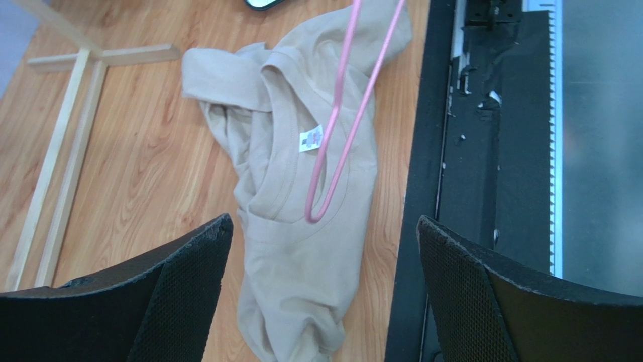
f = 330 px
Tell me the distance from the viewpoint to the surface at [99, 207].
0.465 metres
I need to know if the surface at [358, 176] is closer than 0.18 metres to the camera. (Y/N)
N
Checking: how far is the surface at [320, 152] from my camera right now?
0.346 metres
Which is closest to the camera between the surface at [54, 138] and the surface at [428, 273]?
the surface at [428, 273]
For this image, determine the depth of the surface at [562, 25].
0.416 metres
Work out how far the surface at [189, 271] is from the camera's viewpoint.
0.104 metres
